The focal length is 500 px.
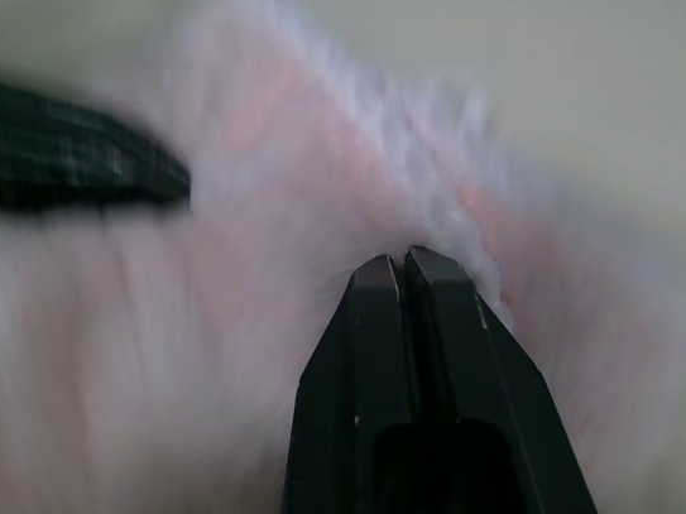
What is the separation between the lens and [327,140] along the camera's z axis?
0.110m

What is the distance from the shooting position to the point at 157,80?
0.126m

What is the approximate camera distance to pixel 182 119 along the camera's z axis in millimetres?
120

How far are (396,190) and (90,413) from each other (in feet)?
0.218

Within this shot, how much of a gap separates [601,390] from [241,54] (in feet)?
0.350

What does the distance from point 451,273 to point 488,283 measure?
1.5 cm

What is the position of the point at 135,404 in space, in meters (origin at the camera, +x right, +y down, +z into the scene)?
(-0.033, 0.023, 0.080)

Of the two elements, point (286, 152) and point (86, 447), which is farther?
point (286, 152)

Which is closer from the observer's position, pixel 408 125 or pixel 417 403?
pixel 417 403

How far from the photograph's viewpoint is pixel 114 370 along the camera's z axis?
83mm

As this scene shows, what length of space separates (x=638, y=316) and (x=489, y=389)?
0.122 feet

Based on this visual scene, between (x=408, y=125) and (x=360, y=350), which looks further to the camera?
(x=408, y=125)

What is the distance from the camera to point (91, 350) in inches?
3.37

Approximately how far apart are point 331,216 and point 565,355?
50 millimetres

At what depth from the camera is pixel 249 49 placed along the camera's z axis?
0.122 metres

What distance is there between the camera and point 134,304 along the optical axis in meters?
0.093

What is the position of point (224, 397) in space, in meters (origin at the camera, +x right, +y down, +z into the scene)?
(-0.019, 0.023, 0.081)

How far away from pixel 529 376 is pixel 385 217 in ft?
0.143

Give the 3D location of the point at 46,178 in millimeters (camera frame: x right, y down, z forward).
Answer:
(-60, -16, 100)

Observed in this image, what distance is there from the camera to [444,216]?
0.096m

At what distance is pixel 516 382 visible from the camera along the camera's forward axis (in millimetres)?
63
